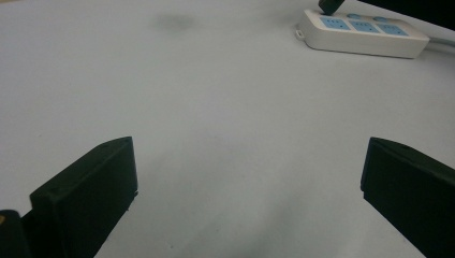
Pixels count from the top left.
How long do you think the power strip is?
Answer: 174 mm.
